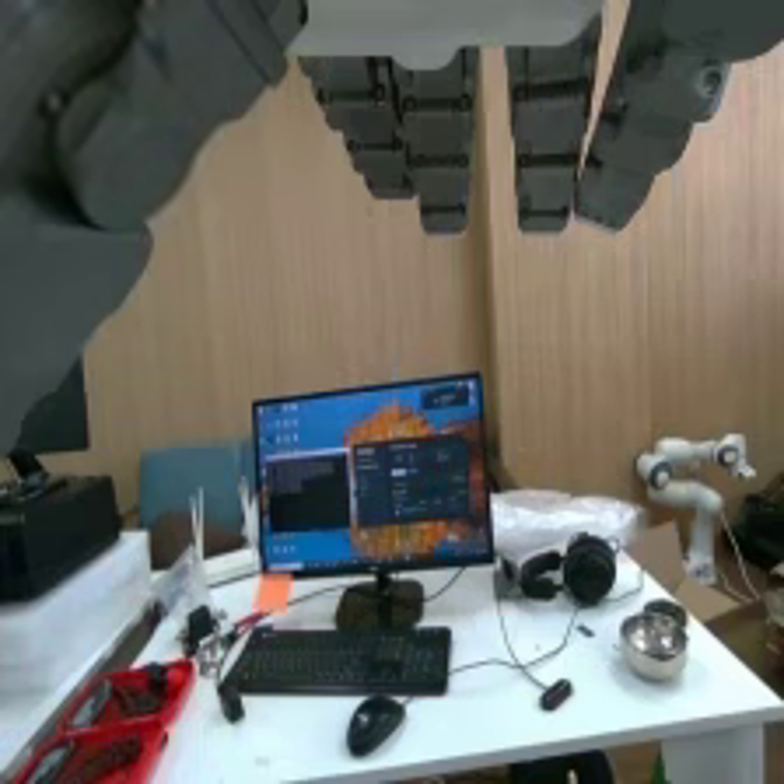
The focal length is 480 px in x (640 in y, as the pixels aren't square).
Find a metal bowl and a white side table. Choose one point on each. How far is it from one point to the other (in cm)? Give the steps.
Metal bowl: pixel (656, 645), depth ~ 83.6 cm
White side table: pixel (516, 733), depth ~ 76.4 cm
Difference across the image ~ 27.5 cm
Depth difference = 83.6 - 76.4 = 7.2 cm
Straight-line distance = sqrt(difference across the image**2 + depth difference**2) = sqrt(27.5**2 + 7.2**2) = 28.4 cm
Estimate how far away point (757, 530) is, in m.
2.75
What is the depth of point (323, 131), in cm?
276.2
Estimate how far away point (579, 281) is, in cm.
261.6
